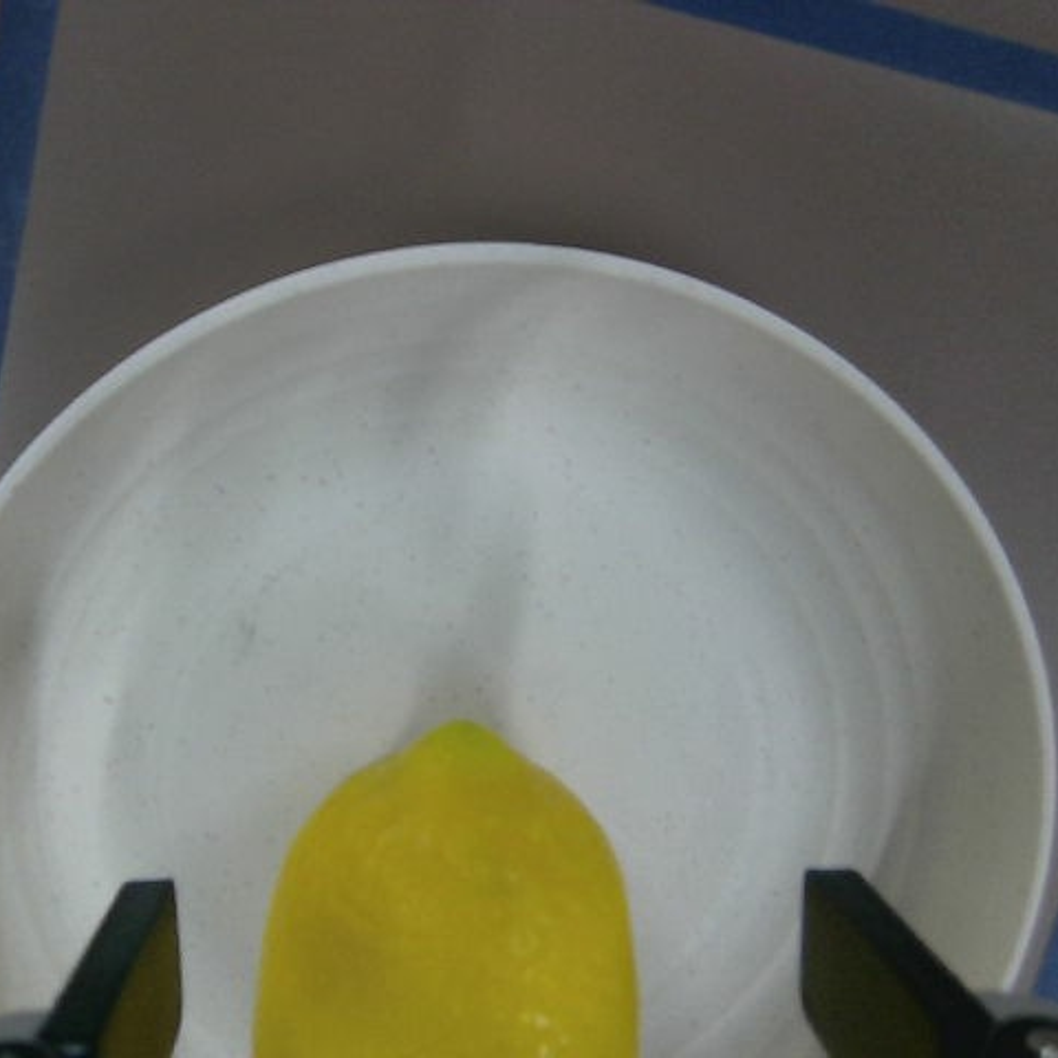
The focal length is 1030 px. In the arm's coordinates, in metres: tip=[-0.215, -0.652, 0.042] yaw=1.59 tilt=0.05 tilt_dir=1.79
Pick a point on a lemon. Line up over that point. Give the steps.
Lemon: at (450, 924)
Where the gripper would land: (483, 898)
Offset right in the image ~ -0.007 m
Offset up in the image ~ 0.004 m
Image right, in the arm's axes = (cos(yaw), sin(yaw)) = (cos(1.59), sin(1.59)) = (-0.019, 1.000)
Image up, in the arm's axes = (-sin(yaw), cos(yaw)) = (-1.000, -0.019)
Move = offset right * image right + offset up * image up = -0.007 * (-0.019, 1.000) + 0.004 * (-1.000, -0.019) = (-0.004, -0.007) m
Goal = tip + move = (-0.215, -0.652) + (-0.004, -0.007) = (-0.219, -0.659) m
Length of the move = sqrt((-0.004)**2 + (-0.007)**2) = 0.008 m
Lined up before the move (within 0.02 m)? 0.008 < 0.02, so yes
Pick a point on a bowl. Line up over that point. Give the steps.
Bowl: at (547, 494)
Where the gripper would land: (483, 898)
Offset right in the image ~ 0.016 m
Offset up in the image ~ 0.061 m
Image right, in the arm's axes = (cos(yaw), sin(yaw)) = (cos(1.59), sin(1.59)) = (-0.019, 1.000)
Image up, in the arm's axes = (-sin(yaw), cos(yaw)) = (-1.000, -0.019)
Move = offset right * image right + offset up * image up = 0.016 * (-0.019, 1.000) + 0.061 * (-1.000, -0.019) = (-0.061, 0.015) m
Goal = tip + move = (-0.215, -0.652) + (-0.061, 0.015) = (-0.276, -0.637) m
Length of the move = sqrt((-0.061)**2 + 0.015**2) = 0.063 m
Lined up before the move (within 0.02 m)? 0.063 >= 0.02, so no
